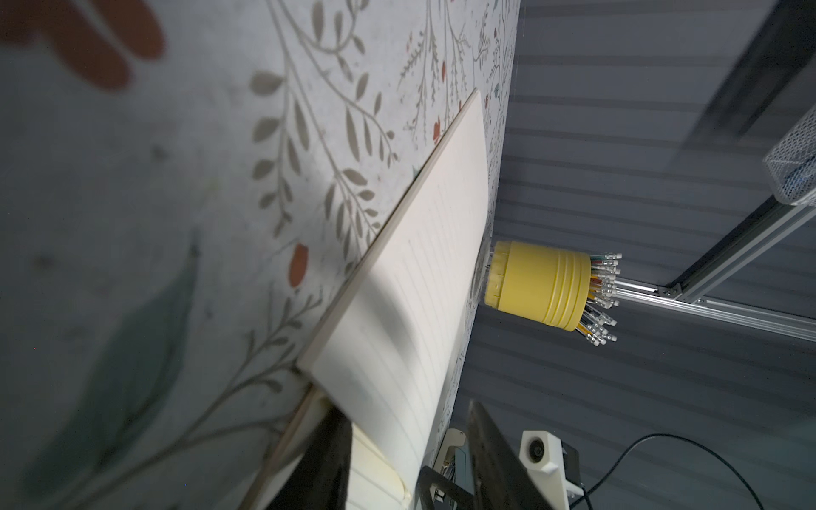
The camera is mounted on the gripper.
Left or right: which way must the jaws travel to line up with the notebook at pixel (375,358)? left
